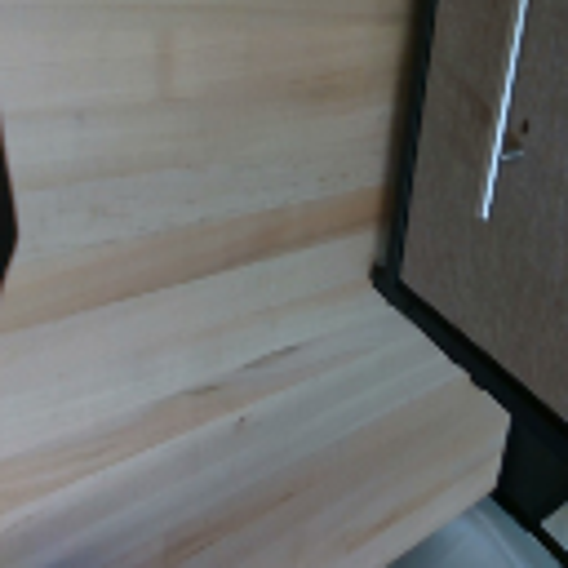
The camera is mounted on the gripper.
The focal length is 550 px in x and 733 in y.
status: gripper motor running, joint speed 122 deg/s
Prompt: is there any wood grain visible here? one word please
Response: yes

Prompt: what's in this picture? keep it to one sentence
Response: a close-up of a pale wooden surface made of joined strips, with a black-edged brown panel on the right that has a thin silvery bar on it.

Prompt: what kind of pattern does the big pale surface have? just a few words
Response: wood grain in joined strips

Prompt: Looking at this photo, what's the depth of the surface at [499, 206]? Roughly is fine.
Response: 46 cm.

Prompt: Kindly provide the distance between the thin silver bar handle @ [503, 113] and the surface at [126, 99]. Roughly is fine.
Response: 29 cm.

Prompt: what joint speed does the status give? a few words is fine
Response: 122 deg/s

